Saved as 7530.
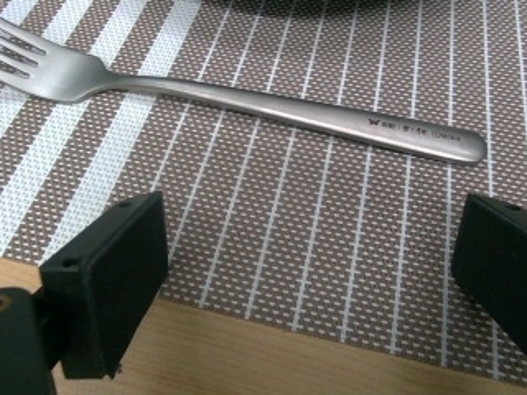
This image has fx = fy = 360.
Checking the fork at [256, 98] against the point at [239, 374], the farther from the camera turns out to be the fork at [256, 98].
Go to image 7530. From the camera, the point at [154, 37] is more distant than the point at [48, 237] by 3.4 centimeters.
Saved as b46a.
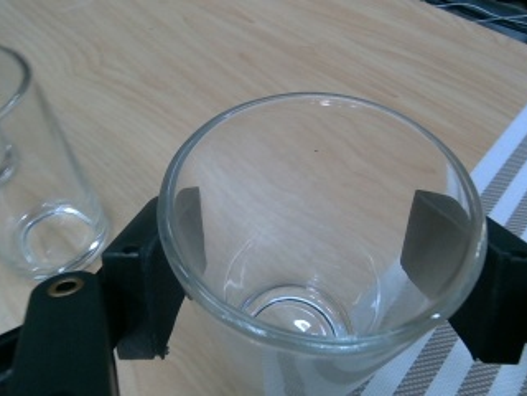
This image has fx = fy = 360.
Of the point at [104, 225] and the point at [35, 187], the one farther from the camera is the point at [104, 225].
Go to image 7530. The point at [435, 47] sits 13.1 centimeters from the camera.
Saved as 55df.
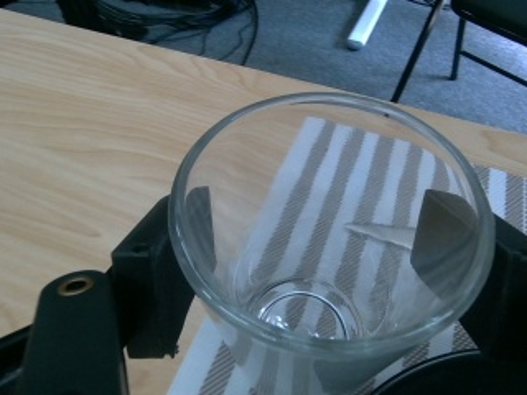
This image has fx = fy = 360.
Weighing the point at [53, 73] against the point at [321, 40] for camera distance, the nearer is the point at [53, 73].
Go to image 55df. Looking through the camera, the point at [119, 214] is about 23.9 centimeters away.
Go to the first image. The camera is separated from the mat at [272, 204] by 10.6 centimeters.
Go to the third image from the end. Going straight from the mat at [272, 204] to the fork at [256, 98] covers 3.8 centimeters.
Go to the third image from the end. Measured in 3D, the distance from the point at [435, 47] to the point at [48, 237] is 14.5 centimeters.
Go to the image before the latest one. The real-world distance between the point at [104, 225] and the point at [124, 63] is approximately 18.7 centimeters.
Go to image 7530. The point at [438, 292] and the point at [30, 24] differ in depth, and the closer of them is the point at [438, 292].
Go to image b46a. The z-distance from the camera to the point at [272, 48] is 35.6 centimeters.
